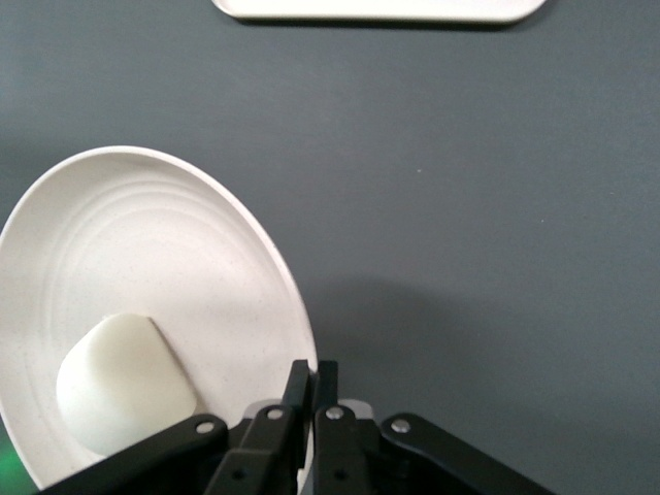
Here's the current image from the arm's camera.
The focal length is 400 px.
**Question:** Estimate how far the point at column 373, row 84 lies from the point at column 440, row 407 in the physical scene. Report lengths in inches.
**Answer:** 11.7 in

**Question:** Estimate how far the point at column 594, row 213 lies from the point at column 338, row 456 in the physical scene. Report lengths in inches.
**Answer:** 12.3 in

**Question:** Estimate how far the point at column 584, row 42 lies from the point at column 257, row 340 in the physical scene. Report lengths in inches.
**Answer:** 13.1 in

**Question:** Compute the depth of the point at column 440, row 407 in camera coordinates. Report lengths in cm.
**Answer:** 35.6 cm

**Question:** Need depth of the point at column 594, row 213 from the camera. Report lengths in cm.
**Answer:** 31.5 cm

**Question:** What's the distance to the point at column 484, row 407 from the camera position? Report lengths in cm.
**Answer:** 34.6 cm

